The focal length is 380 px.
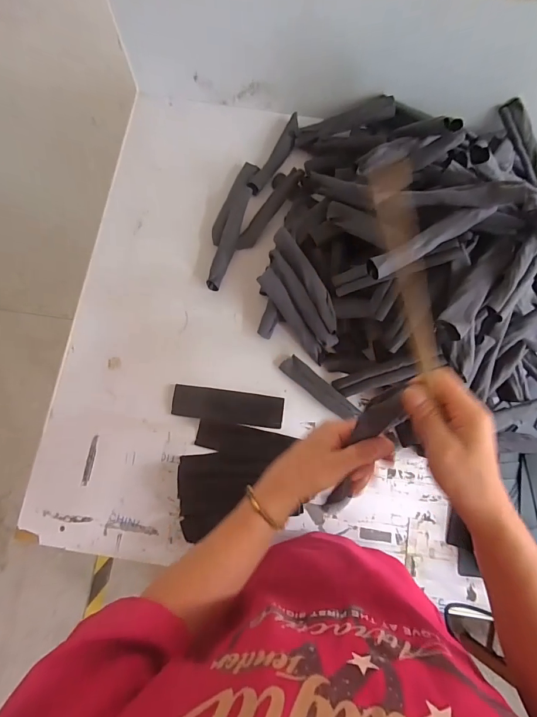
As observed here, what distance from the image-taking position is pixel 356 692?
0.24m

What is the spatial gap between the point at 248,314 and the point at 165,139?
1.412 feet

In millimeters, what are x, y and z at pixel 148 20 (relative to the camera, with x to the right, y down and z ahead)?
(-229, -641, 718)

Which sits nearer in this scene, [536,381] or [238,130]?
[536,381]

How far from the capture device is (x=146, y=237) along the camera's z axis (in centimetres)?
71.6

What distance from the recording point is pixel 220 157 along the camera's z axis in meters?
0.81

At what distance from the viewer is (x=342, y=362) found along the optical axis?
2.153 ft

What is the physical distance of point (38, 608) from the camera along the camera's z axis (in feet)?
4.28

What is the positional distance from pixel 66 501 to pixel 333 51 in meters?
1.01

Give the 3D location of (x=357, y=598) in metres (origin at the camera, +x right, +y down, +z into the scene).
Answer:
(0.088, 0.236, 0.372)

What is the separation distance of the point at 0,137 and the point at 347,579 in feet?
7.22

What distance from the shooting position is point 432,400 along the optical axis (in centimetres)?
33.4

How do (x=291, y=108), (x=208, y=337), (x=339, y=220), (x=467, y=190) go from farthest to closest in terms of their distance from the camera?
(x=291, y=108), (x=208, y=337), (x=339, y=220), (x=467, y=190)

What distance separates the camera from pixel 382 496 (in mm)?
627

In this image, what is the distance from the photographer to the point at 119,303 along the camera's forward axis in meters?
0.68

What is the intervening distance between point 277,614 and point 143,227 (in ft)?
2.17

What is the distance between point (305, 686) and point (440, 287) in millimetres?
483

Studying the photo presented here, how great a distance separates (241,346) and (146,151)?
47.4 centimetres

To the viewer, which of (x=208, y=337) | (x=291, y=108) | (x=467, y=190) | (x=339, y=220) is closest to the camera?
(x=467, y=190)

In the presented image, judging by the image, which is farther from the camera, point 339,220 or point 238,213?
point 238,213

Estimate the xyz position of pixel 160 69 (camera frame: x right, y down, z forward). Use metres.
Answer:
(-0.216, -0.581, 0.761)

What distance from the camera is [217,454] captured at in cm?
63.7
